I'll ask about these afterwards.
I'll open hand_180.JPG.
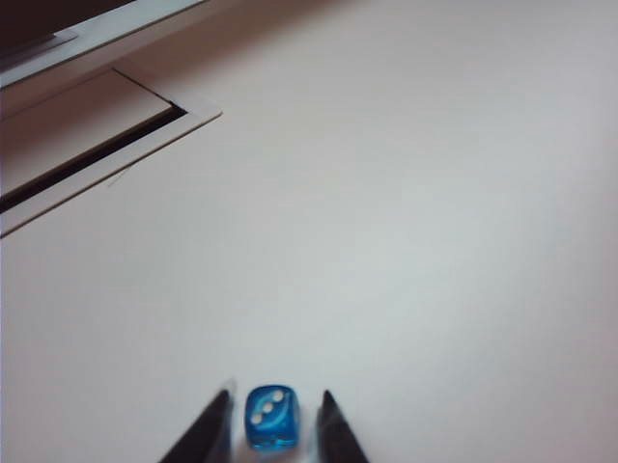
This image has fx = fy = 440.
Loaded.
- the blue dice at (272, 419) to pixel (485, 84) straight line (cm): 18.1
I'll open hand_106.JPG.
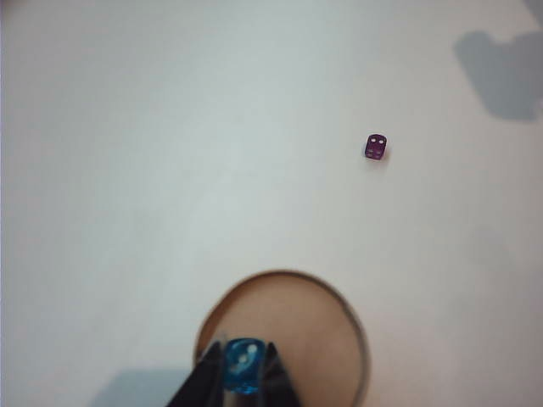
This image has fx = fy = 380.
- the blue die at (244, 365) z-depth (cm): 10.7
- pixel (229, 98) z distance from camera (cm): 28.6
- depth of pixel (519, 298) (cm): 21.2
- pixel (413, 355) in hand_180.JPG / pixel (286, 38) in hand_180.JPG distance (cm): 22.6
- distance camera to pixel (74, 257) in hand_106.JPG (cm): 23.2
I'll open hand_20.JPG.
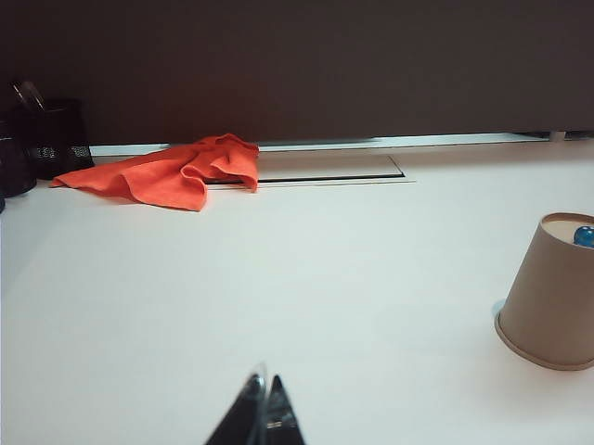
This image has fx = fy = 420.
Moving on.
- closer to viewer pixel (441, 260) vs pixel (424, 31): pixel (441, 260)
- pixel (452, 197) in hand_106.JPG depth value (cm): 24.2
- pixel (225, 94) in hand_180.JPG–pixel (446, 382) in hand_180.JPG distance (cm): 18.6
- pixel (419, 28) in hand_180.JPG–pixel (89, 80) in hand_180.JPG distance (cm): 20.2
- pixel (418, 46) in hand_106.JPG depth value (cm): 30.4
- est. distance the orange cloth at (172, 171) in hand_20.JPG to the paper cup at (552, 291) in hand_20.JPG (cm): 48.3
